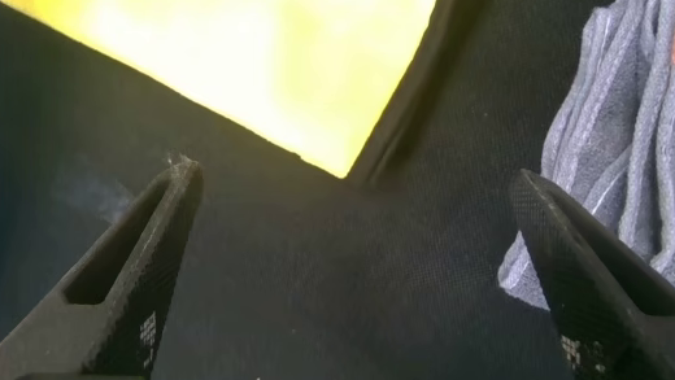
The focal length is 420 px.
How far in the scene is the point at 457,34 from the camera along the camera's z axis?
220 mm

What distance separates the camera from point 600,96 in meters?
0.18

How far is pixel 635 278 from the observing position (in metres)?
0.09

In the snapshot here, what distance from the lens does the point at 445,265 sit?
0.762 ft

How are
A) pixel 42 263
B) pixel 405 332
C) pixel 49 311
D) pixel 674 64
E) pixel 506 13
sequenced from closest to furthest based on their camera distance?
pixel 49 311, pixel 674 64, pixel 506 13, pixel 405 332, pixel 42 263

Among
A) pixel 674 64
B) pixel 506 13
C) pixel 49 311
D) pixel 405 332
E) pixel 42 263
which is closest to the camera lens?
pixel 49 311

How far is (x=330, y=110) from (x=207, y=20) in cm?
8.7

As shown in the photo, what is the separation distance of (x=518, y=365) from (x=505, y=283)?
56 mm

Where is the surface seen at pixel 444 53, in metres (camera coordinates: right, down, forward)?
(0.055, -0.071, 0.222)

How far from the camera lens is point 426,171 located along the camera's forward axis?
22.9cm

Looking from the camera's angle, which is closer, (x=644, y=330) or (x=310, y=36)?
(x=644, y=330)

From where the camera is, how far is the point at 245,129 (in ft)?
0.79

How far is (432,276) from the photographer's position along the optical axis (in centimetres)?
23.4

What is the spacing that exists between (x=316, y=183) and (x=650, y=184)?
151mm

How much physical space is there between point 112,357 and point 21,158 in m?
0.27

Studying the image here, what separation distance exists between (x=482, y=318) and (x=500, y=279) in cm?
2.9

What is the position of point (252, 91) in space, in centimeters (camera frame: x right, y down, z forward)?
(-4.7, -5.5, 23.4)

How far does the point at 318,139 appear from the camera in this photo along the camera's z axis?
22.8cm

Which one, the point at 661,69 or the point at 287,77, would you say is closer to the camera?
the point at 661,69

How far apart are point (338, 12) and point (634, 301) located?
190mm

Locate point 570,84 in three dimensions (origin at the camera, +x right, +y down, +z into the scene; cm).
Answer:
(11.5, -5.2, 21.3)

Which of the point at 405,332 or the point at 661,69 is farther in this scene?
the point at 405,332

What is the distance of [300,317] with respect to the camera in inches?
9.83
